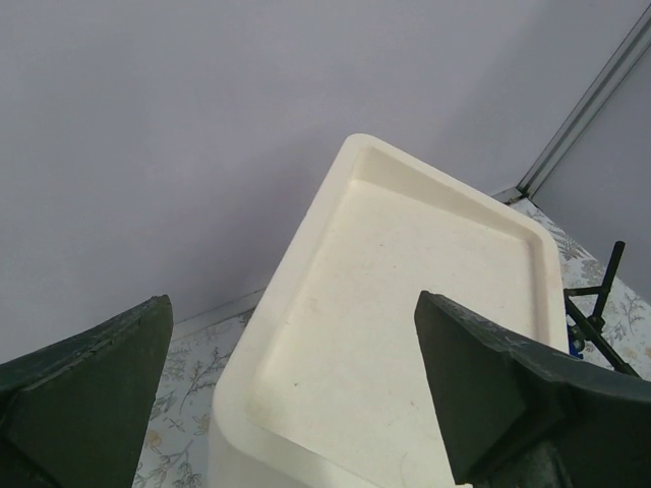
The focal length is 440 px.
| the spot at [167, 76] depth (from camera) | 11.6 inches |
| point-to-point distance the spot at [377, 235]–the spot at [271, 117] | 5.5 inches |
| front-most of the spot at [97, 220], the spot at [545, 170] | the spot at [97, 220] |
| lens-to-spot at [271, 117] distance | 14.8 inches |
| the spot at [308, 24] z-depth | 13.1 inches |
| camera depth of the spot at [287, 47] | 13.2 inches |
